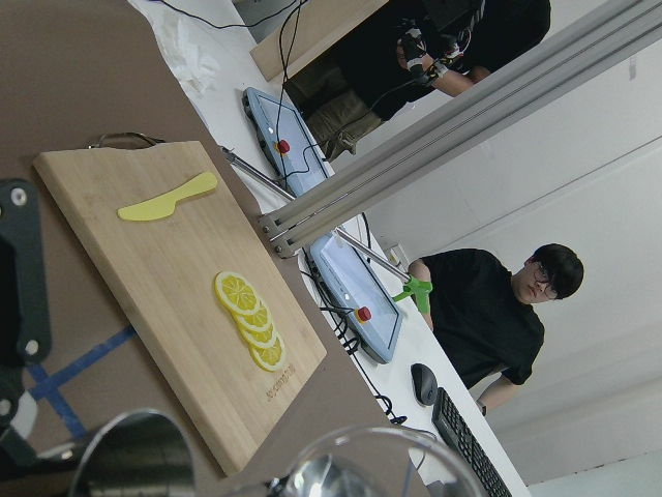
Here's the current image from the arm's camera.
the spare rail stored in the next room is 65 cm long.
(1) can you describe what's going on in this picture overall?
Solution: it's a tilted view of a workspace, with a wooden cutting board holding a yellow knife and some yellow citrus slices on a brown surface. behind it there's a white table with two blue-grey devices with red buttons, a mouse and a keyboard. a person in glasses and a black t-shirt is by the table, and another person in dark clothes is partly visible at the top.
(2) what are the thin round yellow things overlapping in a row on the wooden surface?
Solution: lemon slices
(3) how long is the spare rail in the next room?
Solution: 65 cm
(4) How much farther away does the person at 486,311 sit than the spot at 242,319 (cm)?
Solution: 130 cm.
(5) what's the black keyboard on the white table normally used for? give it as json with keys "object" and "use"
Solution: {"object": "keyboard", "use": "typing on a computer"}
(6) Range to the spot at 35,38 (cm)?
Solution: I'd estimate 49 cm.
